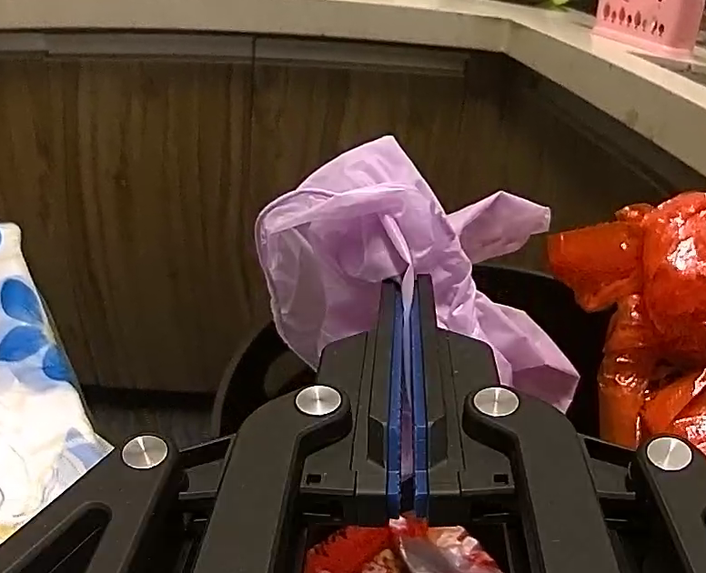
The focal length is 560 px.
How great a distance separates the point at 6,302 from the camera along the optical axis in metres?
0.330

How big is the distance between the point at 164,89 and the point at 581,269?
65.9cm

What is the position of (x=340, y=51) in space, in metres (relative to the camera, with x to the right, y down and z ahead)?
(-0.020, -0.305, 0.680)

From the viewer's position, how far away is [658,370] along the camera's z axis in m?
0.133

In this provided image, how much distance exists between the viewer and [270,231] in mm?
121

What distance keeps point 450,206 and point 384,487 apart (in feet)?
2.609

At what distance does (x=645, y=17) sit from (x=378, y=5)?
367 mm

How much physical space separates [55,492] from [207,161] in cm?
58.1

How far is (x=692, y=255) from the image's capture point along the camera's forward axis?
0.119 metres

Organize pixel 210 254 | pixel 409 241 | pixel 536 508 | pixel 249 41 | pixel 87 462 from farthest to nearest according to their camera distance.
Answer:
pixel 210 254, pixel 249 41, pixel 87 462, pixel 409 241, pixel 536 508

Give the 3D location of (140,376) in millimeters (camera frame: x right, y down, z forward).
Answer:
(-388, 181, 965)

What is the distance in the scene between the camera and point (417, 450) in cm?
8.2

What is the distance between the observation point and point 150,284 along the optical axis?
84.5cm

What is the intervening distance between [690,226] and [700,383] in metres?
0.042

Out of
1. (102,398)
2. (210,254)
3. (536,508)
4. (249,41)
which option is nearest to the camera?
(536,508)

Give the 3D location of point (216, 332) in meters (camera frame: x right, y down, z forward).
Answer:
(-0.229, 0.083, 0.922)

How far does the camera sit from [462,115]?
2.473ft

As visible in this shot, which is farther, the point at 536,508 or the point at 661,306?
the point at 661,306

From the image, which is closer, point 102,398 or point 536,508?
point 536,508

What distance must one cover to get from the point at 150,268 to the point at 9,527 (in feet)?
2.145

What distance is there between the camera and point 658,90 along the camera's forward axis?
1.256ft

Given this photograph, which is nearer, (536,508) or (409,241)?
(536,508)

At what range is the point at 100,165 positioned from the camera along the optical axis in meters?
0.722
